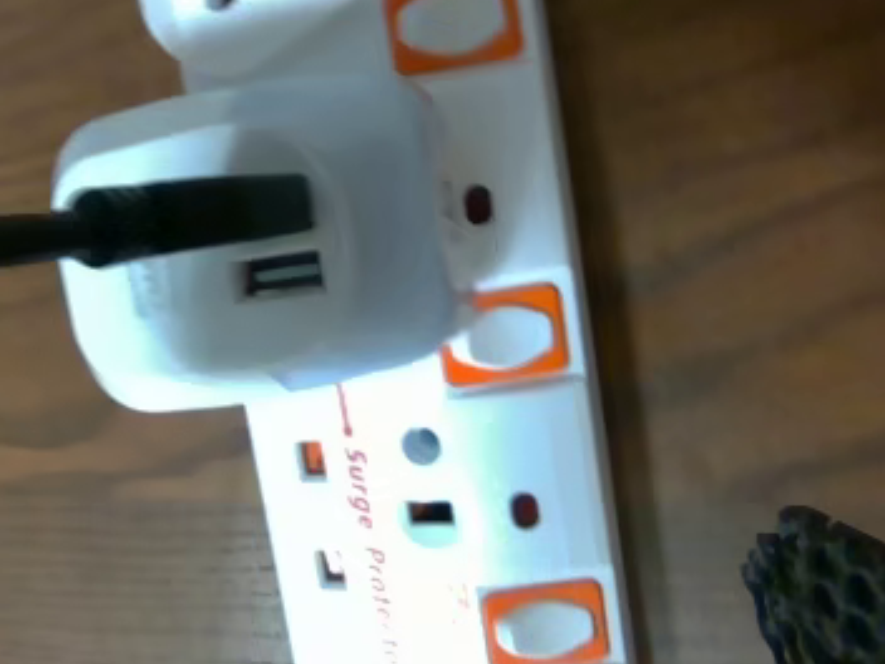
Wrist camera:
How far is the socket at [383, 564] laterally from where the fingertips are? right: 0.011 m
Horizontal and vertical move so the jaws point at the white adapter at [388, 237]? right: 0.009 m; up: 0.033 m
How much more forward travel do the fingers need to be level with the socket at [383, 564]? approximately 0.050 m
